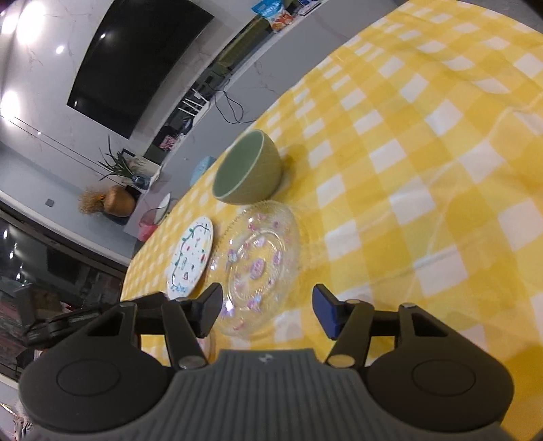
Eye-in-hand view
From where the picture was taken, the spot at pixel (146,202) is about 2169 millimeters away.
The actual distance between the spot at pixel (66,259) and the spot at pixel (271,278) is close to 3225 millimeters.
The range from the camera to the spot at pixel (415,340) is 60 millimeters.
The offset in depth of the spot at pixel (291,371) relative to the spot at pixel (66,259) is -2281 millimeters.
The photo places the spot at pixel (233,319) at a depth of 258 millimeters.
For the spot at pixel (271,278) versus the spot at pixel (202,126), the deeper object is the spot at pixel (202,126).
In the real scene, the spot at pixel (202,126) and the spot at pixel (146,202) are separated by 990 millimeters, point to point.
